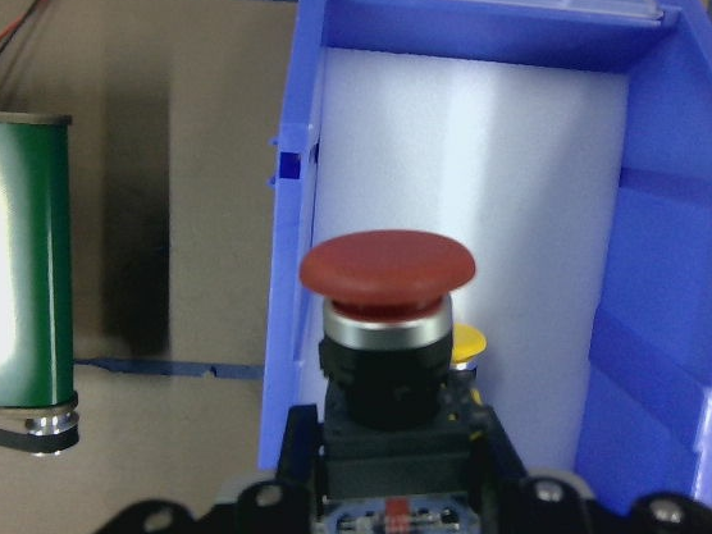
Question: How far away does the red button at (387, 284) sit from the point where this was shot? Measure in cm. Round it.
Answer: Approximately 13 cm

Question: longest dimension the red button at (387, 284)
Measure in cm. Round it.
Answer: Approximately 4 cm

